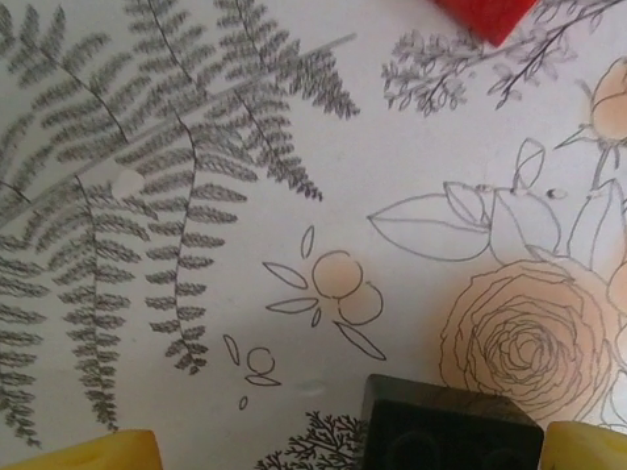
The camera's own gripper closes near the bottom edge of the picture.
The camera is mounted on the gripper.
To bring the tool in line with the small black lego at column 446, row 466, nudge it right.
